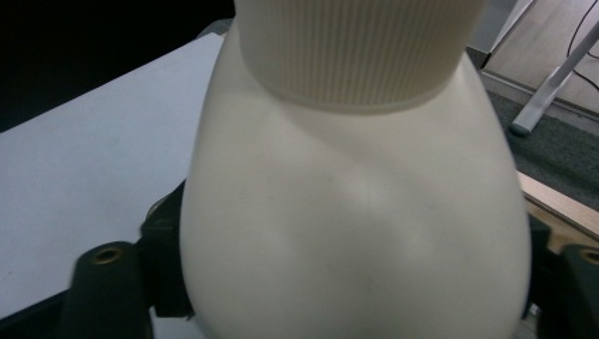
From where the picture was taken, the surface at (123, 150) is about 281 mm away.
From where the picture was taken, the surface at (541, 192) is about 263 mm away.
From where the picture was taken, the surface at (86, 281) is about 66 mm away.
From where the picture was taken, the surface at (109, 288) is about 64 mm away.
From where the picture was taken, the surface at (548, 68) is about 1387 mm away.
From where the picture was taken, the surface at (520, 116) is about 1180 mm away.
